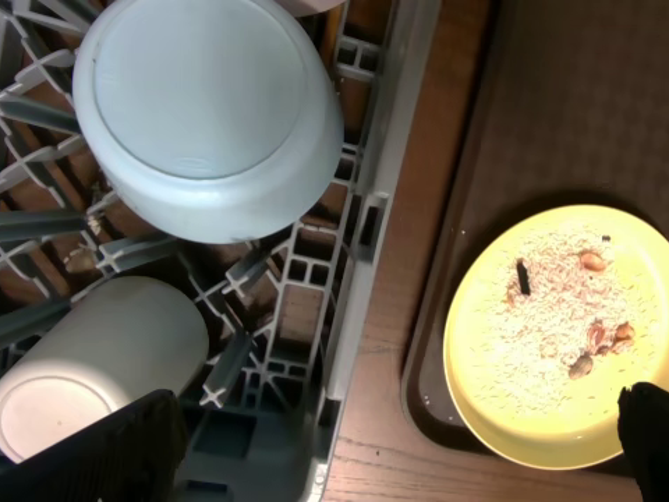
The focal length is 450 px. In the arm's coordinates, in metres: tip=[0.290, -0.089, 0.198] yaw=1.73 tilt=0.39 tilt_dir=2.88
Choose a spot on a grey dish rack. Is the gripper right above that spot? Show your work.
Grey dish rack: at (278, 287)
Spot straight below the gripper: (353, 303)
Offset right in the image ≈ -0.041 m
Offset up in the image ≈ -0.008 m, ignoring height (the point only appears above the landing spot because of the viewpoint)
Image right, in the arm's axes = (cos(yaw), sin(yaw)) = (cos(1.73), sin(1.73)) = (-0.159, 0.987)
Image up, in the arm's axes = (-sin(yaw), cos(yaw)) = (-0.987, -0.159)
Move = offset right × image right + offset up × image up = -0.041 × (-0.159, 0.987) + (-0.008) × (-0.987, -0.159) = (0.014, -0.039) m
New position = tip + move = (0.290, -0.089) + (0.014, -0.039) = (0.304, -0.128) m
Distance to move = √(0.014² + (-0.039)²) = 0.041 m
Lined up (within 0.02 m)? 0.041 ≥ 0.02, so no
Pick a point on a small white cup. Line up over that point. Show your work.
Small white cup: at (123, 349)
Spot straight below the gripper: (353, 303)
Offset right in the image ≈ -0.103 m
Offset up in the image ≈ -0.022 m
Image right, in the arm's axes = (cos(yaw), sin(yaw)) = (cos(1.73), sin(1.73)) = (-0.159, 0.987)
Image up, in the arm's axes = (-sin(yaw), cos(yaw)) = (-0.987, -0.159)
Move = offset right × image right + offset up × image up = -0.103 × (-0.159, 0.987) + (-0.022) × (-0.987, -0.159) = (0.038, -0.098) m
New position = tip + move = (0.290, -0.089) + (0.038, -0.098) = (0.328, -0.187) m
Distance to move = √(0.038² + (-0.098)²) = 0.105 m
Already lined up (within 0.02 m)? 0.105 ≥ 0.02, so no
